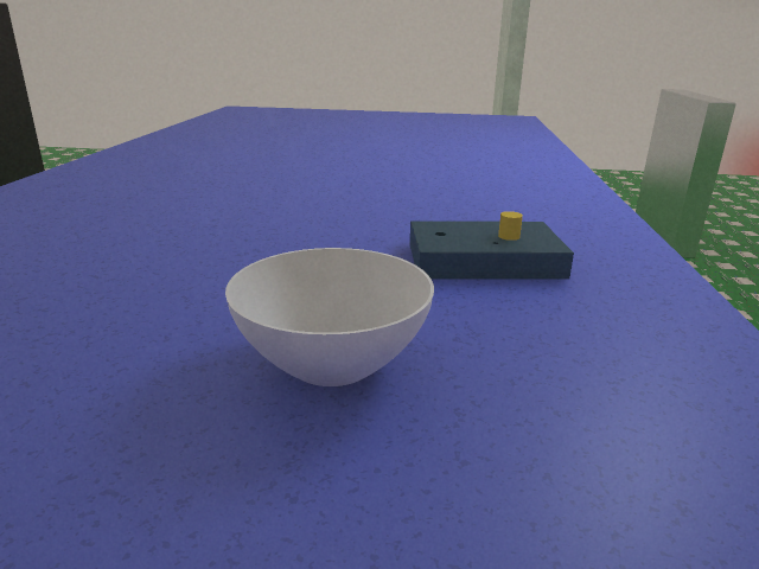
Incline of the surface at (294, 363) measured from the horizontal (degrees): 59
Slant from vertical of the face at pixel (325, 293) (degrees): 34
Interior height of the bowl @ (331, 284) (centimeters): 4.5
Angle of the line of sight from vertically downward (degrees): 66
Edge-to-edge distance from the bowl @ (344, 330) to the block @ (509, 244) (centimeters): 8.4
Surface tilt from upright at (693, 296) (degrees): 90
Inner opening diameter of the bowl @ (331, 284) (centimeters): 10.9
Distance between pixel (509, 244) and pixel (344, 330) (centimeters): 17.1
